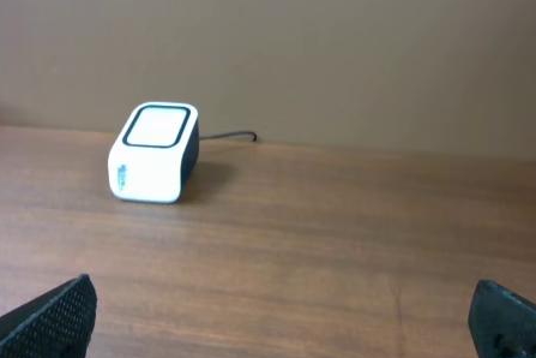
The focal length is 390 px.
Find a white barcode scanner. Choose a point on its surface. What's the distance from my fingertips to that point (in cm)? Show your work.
Where the fingertips would meet: at (282, 298), depth ≈ 9.5 cm
White barcode scanner: at (155, 150), depth ≈ 45.6 cm
Ahead = object depth - fingertip depth = 45.6 - 9.5 = 36.1 cm
Right of the fingertips ≈ -14.9 cm
Down from the fingertips ≈ -4.0 cm
Total distance = sqrt(ahead^2 + right^2 + down^2) = sqrt(36.1^2 + (-14.9)^2 + (-4.0)^2) = 39.3 cm
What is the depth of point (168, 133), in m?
0.48
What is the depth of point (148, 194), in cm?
46.2
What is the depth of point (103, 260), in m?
0.38
